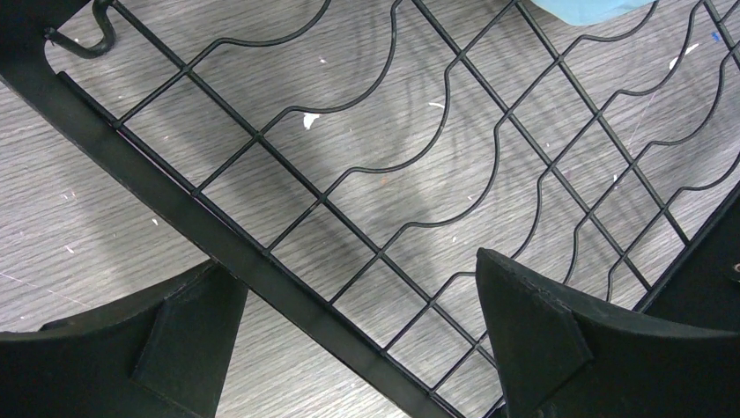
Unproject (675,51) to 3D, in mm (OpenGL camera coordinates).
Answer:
(187, 97, -232)

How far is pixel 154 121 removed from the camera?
16.1 cm

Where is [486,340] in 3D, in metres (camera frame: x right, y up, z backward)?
(0.067, -0.075, -0.217)

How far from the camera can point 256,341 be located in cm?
18.2

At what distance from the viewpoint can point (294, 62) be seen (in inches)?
6.87

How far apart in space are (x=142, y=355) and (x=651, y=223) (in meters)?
0.270

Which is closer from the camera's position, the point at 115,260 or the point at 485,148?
the point at 115,260

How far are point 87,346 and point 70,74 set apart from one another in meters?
0.139

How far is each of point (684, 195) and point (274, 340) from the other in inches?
10.59

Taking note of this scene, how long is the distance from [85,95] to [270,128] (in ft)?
0.237

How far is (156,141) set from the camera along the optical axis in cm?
16.2

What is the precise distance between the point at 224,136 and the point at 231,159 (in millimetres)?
11

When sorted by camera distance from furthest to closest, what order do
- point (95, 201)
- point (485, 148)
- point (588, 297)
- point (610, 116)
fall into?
point (610, 116)
point (485, 148)
point (95, 201)
point (588, 297)

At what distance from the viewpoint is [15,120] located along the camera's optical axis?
0.148 metres

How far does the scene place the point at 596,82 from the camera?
0.219 m

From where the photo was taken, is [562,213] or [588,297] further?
[562,213]

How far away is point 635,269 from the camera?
0.780 ft

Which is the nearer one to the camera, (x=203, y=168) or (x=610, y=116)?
(x=203, y=168)

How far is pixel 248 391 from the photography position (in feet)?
0.600

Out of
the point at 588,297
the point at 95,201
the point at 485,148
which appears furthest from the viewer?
the point at 485,148

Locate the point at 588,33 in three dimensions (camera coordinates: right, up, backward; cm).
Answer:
(12.4, 9.9, -21.5)

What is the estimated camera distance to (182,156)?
166mm

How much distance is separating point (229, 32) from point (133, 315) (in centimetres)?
13.2
